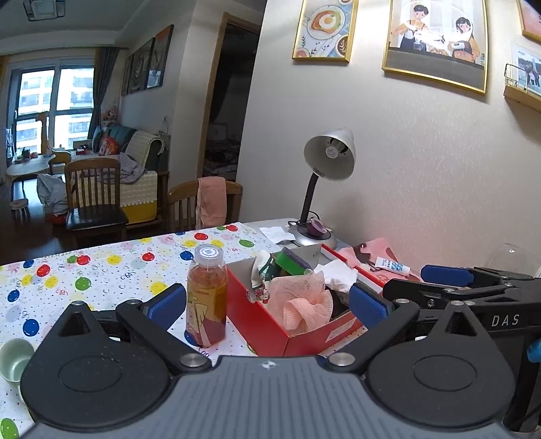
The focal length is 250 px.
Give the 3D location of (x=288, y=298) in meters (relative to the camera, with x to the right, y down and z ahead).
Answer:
(0.033, 0.120, 0.401)

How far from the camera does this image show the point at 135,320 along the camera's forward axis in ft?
0.245

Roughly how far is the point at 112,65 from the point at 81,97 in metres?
0.800

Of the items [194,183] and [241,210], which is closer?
[194,183]

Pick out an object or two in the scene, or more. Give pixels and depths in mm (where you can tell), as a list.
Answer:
- pale green cup [14,360]
- table [101,277]: 504 mm
- red cardboard box [298,324]: 380 mm
- pink mesh bath pouf [301,304]

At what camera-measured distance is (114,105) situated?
360.3 centimetres

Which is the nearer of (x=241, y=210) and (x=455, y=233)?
(x=455, y=233)

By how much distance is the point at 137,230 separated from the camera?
6.640 feet

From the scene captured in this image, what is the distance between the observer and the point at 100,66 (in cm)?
304.0

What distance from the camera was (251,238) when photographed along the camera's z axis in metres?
0.831

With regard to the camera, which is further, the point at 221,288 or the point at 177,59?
the point at 177,59

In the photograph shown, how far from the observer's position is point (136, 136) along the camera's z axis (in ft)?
7.278

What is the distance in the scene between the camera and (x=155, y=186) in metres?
1.949

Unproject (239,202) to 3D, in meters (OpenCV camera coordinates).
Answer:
(-0.162, -0.130, 1.420)

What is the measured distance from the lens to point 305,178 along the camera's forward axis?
3.531ft

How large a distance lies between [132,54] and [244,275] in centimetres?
413.1

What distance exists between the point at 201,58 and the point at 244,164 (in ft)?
4.308

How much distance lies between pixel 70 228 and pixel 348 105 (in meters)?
1.654
